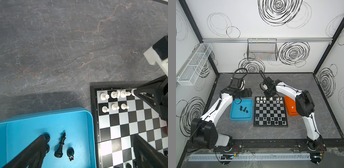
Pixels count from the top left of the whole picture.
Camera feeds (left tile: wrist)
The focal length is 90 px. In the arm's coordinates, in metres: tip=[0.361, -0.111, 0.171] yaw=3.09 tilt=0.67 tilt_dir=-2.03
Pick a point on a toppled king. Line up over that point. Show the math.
Toppled king: pixel (60, 145)
Going straight down, the gripper lands at: (70, 115)
Error right in the image ≈ -0.023 m
Error up in the image ≈ -0.063 m
Image right, in the arm's axes = (cos(yaw), sin(yaw)) = (cos(3.09), sin(3.09)) = (-0.999, 0.052)
Image up, in the arm's axes = (-sin(yaw), cos(yaw)) = (-0.052, -0.999)
Move = error right × image right + error up × image up = -0.023 × (-0.999, 0.052) + (-0.063) × (-0.052, -0.999) = (0.026, 0.062) m
Target = tip + move = (0.361, -0.111) + (0.026, 0.062) = (0.387, -0.049) m
Length of the move = √(0.026² + 0.062²) = 0.067 m
Already lined up (within 0.02 m)? 0.067 ≥ 0.02, so no
